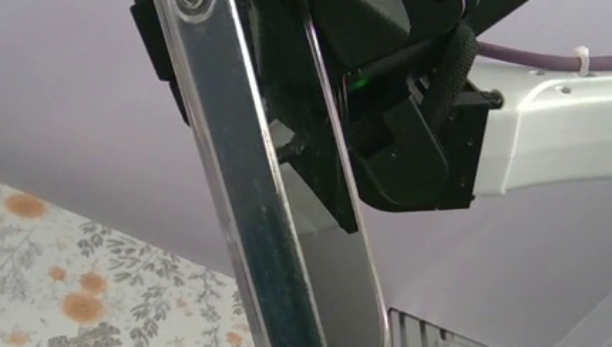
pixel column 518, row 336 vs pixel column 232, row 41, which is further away pixel column 518, row 336
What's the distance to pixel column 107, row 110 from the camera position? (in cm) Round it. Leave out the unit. 73
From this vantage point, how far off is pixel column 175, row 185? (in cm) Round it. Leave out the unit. 76
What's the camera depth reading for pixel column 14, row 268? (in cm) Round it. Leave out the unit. 60
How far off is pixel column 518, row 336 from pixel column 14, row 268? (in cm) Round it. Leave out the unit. 63
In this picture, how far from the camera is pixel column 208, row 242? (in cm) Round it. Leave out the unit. 79
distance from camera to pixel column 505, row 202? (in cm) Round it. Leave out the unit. 75
